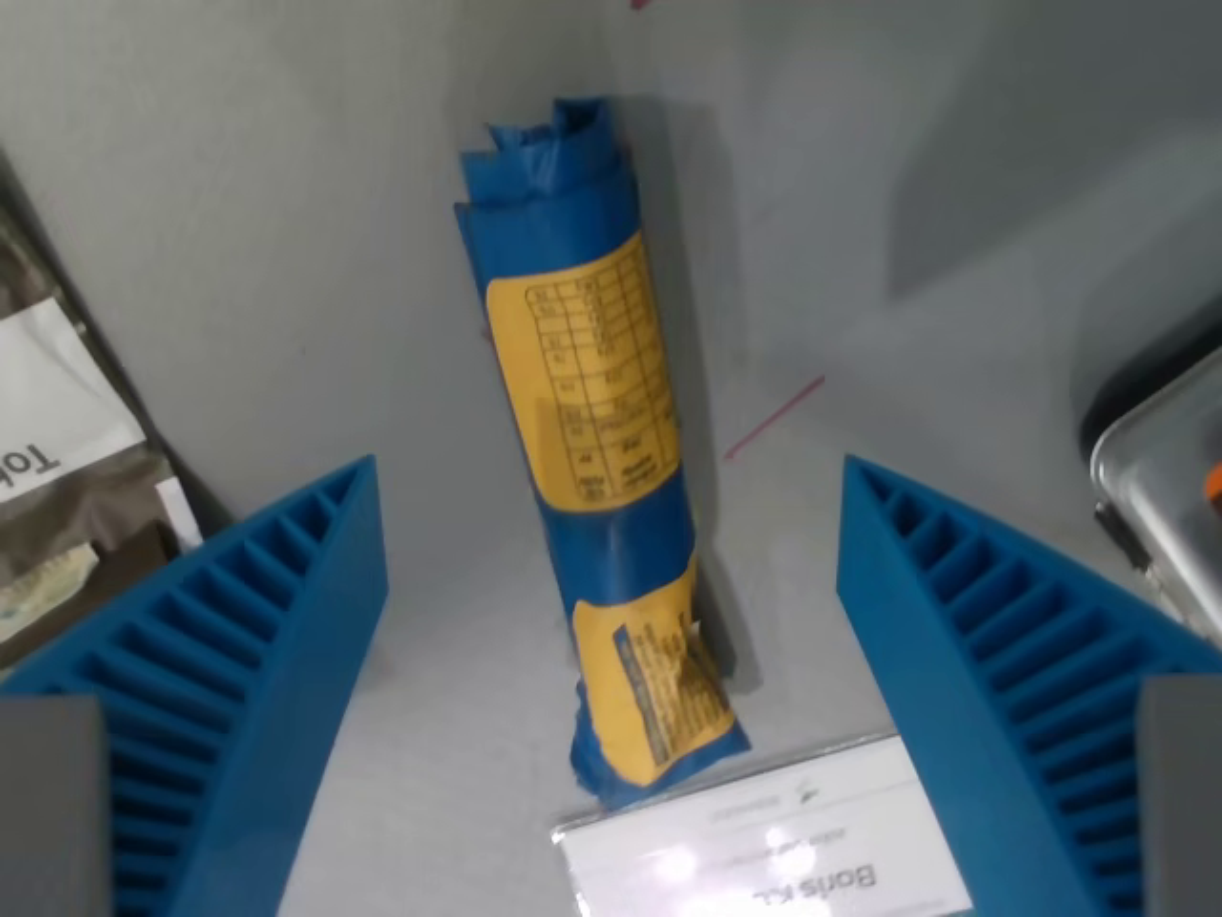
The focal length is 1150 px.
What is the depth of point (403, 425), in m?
0.26
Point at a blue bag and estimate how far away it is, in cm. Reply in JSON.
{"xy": [594, 421], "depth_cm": 22.4}
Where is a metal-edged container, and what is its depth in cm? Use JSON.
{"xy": [1163, 499], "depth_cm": 24.6}
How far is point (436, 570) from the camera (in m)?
0.27
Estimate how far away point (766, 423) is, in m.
0.26
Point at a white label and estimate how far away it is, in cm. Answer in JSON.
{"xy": [54, 398], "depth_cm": 25.3}
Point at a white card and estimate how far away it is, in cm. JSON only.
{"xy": [764, 860], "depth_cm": 30.6}
